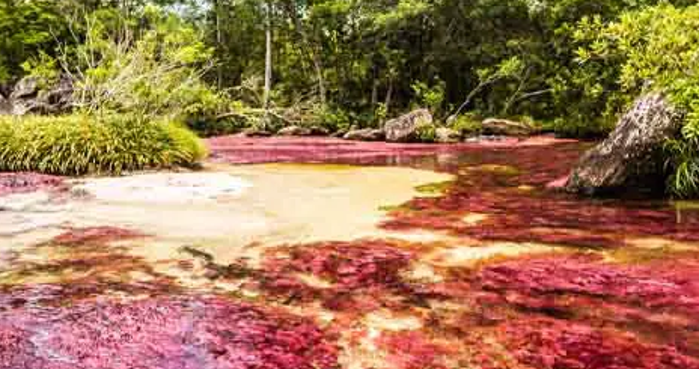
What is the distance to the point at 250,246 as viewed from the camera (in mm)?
2793

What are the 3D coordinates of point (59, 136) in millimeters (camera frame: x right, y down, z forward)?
(-3602, -633, 6553)

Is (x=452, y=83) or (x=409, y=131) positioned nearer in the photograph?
(x=409, y=131)

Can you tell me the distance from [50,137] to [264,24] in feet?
50.6

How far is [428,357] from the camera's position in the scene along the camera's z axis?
4.73 ft

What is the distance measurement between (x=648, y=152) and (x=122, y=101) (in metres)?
6.60

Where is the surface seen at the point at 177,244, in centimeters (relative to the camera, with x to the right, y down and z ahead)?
(-92, 32, 282)

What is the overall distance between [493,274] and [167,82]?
21.2ft

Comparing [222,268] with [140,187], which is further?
[140,187]

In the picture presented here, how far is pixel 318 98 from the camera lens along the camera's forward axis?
20.2 metres

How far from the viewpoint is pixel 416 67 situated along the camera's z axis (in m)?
19.9

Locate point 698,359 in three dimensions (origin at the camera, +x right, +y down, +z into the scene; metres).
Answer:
(0.98, 0.49, 1.34)

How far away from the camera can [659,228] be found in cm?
301

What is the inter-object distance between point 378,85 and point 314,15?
3969mm

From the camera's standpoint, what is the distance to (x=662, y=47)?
4285 mm

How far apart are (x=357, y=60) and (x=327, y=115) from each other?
336 centimetres

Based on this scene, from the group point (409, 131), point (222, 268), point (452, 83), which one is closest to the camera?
point (222, 268)

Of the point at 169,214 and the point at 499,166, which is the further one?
the point at 499,166

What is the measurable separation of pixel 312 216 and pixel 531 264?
1.74 meters

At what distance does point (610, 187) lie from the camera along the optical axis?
4.35m

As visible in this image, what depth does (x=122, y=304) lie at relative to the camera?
6.19ft

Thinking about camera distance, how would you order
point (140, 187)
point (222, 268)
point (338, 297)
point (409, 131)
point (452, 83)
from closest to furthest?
1. point (338, 297)
2. point (222, 268)
3. point (140, 187)
4. point (409, 131)
5. point (452, 83)

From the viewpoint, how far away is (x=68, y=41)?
83.3 feet
